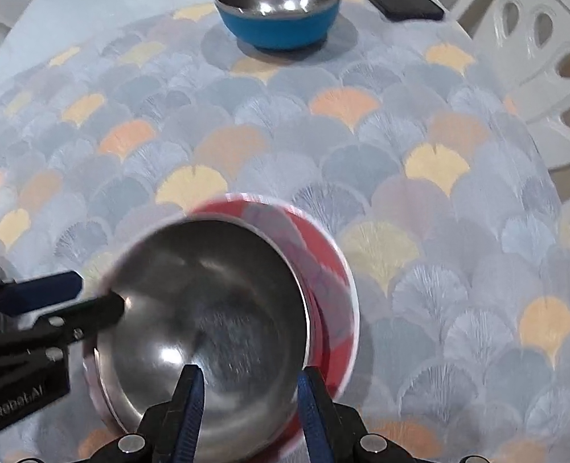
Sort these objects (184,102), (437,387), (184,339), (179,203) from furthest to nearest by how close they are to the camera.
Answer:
(184,102) → (179,203) → (437,387) → (184,339)

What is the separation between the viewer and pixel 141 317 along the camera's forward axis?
15.7 cm

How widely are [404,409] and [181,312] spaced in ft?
0.48

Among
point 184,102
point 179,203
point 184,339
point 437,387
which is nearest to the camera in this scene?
point 184,339

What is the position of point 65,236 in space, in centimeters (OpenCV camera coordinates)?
(-18.4, -0.2, 25.7)

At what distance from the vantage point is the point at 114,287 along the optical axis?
0.517 feet

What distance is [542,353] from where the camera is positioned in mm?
191

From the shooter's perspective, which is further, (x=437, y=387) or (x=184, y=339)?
(x=437, y=387)

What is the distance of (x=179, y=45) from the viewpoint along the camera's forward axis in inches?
13.37

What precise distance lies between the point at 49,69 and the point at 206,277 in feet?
1.42

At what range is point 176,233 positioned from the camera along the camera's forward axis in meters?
0.15

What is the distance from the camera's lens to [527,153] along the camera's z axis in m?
0.25

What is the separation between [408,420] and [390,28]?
0.37 meters

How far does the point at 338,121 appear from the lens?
27.6cm

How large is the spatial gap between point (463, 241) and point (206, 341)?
0.613 feet

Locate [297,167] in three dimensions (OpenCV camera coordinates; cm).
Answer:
(1.0, -4.8, 26.1)

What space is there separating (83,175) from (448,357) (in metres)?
0.33

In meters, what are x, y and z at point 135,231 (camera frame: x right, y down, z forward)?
(-0.113, -0.002, 0.251)

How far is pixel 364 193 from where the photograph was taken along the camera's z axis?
248 millimetres

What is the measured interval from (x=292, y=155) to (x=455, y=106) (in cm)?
16.0

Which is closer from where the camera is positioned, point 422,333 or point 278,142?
point 422,333

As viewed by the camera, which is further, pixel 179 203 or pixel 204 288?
pixel 179 203

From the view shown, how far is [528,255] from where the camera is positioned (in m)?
0.22
